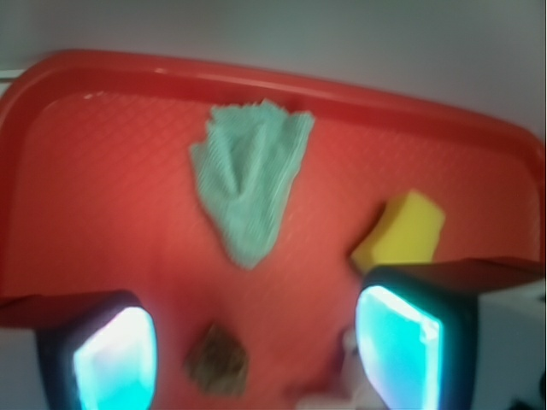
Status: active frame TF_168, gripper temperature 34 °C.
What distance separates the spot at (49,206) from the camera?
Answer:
14.9 centimetres from the camera.
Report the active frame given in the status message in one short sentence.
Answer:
The active frame is TF_168.
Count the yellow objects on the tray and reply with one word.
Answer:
One
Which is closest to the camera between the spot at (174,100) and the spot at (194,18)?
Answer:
The spot at (194,18) is the nearer one.
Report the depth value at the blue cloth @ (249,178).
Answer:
Looks like 13.4 centimetres.
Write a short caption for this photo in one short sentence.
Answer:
A gripper hovers over a red tray holding a crumpled cloth and a few small objects.
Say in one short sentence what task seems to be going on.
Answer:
The gripper seems to be picking up or sorting small items on a tray.
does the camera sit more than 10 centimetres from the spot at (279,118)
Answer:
yes
